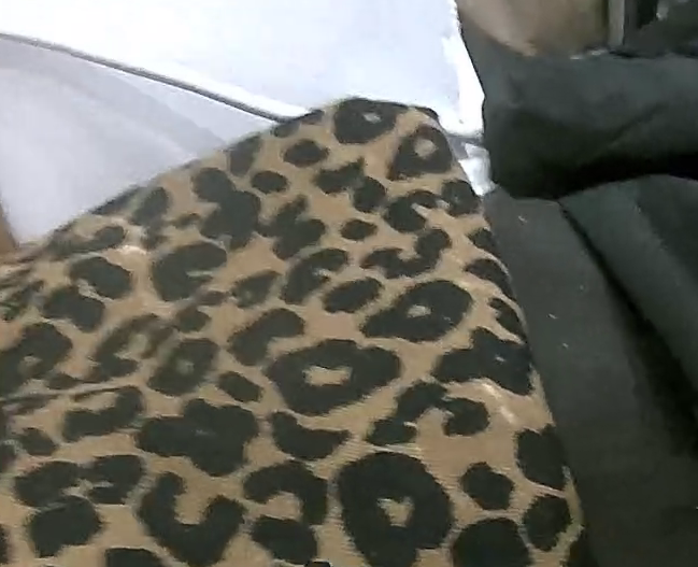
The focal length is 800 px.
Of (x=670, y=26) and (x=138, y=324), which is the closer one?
(x=138, y=324)

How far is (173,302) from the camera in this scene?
0.244 meters

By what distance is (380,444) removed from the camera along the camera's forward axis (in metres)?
0.195

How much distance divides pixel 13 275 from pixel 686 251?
233mm

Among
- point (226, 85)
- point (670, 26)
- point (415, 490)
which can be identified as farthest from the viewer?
point (670, 26)

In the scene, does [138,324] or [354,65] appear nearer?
[138,324]

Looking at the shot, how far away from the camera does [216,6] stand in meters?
0.286

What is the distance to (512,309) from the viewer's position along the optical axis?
9.37 inches

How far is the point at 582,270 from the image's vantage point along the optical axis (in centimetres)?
27.2

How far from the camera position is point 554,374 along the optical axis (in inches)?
9.34

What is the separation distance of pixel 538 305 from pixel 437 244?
44 mm

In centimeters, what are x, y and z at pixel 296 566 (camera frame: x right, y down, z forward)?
(-1.3, 6.4, 17.5)

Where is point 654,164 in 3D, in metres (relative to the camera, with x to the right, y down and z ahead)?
(0.115, -0.048, 0.291)

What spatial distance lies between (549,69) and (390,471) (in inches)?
7.83

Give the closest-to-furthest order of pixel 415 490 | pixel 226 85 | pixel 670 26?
1. pixel 415 490
2. pixel 226 85
3. pixel 670 26

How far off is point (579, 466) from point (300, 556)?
84mm

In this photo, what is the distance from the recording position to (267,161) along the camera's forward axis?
11.32 inches

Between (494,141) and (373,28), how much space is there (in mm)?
67

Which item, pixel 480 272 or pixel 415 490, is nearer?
pixel 415 490

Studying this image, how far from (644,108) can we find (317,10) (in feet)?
0.422

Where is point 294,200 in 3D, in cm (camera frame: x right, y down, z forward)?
(-1.8, -2.8, 26.8)

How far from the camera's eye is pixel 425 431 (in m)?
0.197

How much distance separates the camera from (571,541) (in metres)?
0.185
